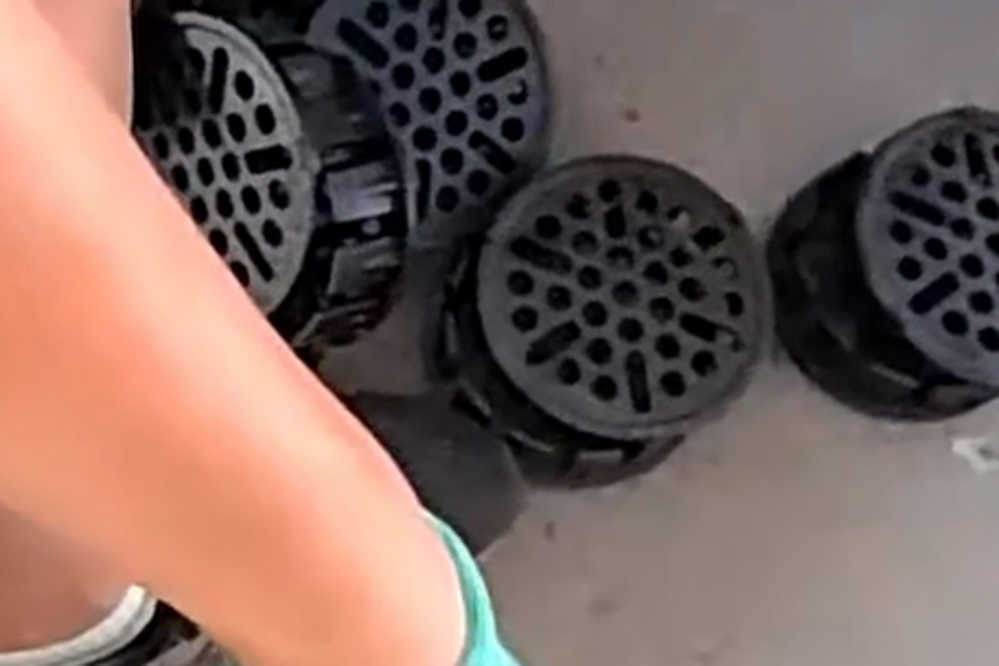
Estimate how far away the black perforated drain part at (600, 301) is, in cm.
76.7
